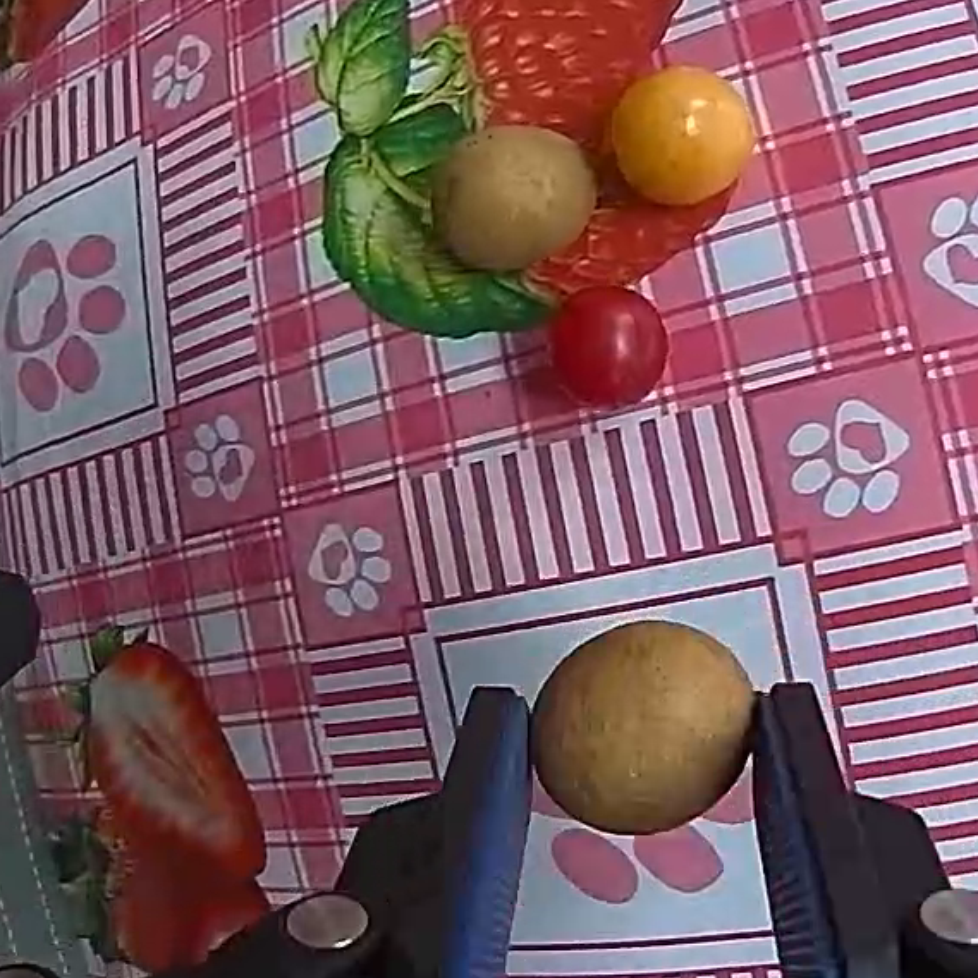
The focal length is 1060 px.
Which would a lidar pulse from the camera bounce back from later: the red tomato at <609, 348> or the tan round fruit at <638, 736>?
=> The red tomato.
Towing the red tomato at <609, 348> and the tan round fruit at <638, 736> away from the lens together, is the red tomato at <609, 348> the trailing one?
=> No.
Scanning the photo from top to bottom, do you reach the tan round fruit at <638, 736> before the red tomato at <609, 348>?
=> No.
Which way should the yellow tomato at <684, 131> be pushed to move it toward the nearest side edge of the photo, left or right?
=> Right.
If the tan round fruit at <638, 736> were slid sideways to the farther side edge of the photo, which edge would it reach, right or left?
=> Left.
